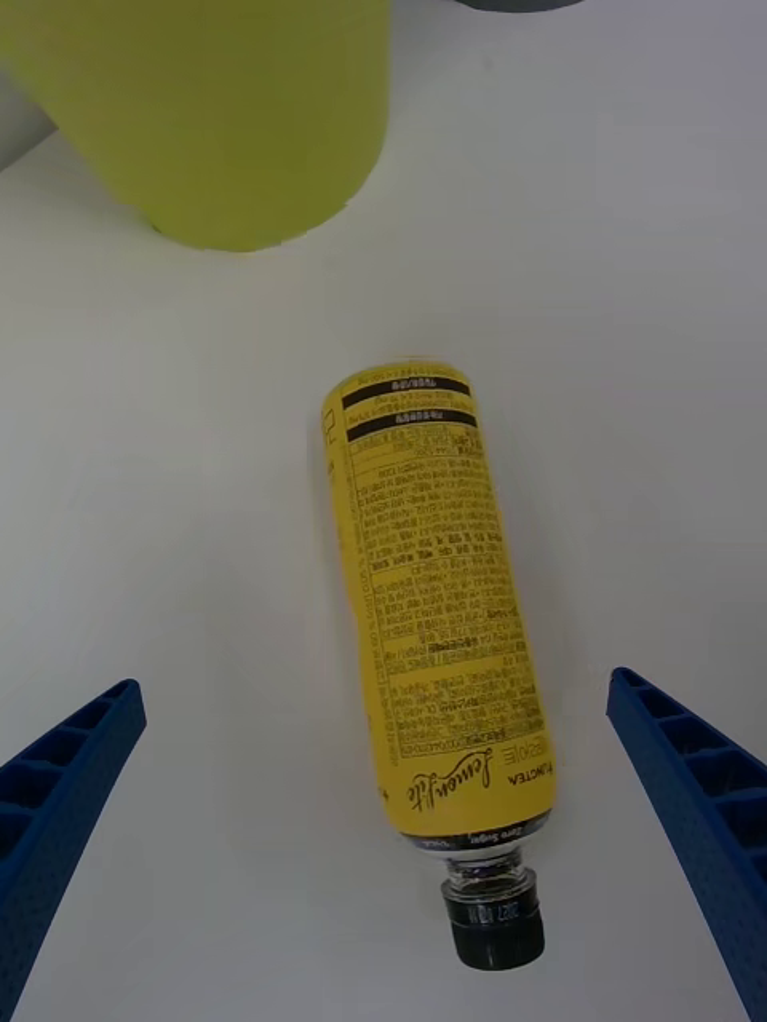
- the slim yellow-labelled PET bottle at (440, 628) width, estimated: 0.060m.
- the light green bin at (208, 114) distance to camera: 0.243m.
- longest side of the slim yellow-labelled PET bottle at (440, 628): 0.205m.
